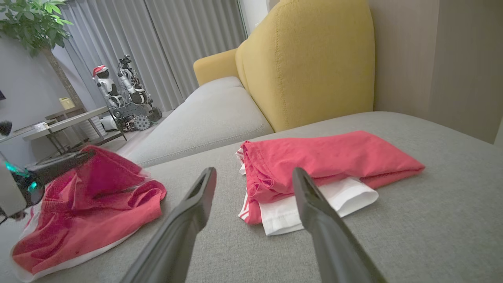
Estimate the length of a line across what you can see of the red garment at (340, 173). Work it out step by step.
True size: about 22.4 cm
Endpoints: (246, 183), (424, 166)
Apparent size = sqrt((424 - 246)^2 + (183 - 166)^2) = 179 px
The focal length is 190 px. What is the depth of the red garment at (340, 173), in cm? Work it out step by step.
Distance = focal length * true size / apparent size = 190 * 22.4 / 179 = 23.8 cm
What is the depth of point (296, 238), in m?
0.21
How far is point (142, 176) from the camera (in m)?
0.34
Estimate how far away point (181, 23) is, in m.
3.11
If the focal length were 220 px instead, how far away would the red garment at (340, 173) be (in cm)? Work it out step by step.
Distance = focal length * true size / apparent size = 220 * 22.4 / 179 = 27.5 cm
